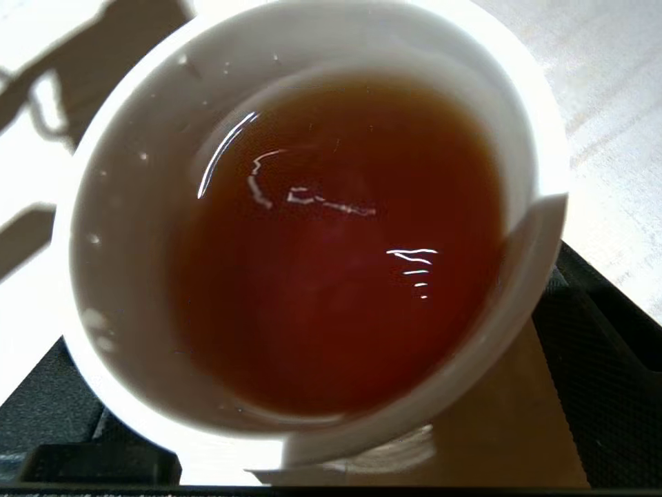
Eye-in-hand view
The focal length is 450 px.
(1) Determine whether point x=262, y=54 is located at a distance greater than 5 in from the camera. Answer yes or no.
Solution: no
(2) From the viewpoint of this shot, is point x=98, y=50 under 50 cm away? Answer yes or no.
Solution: yes
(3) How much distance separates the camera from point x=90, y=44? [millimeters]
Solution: Approximately 234 mm.
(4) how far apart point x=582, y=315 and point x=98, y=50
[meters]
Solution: 0.255 m or so.
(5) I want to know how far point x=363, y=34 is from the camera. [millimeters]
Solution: Close to 69 mm.
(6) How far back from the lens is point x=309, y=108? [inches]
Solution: Looks like 3.1 in.
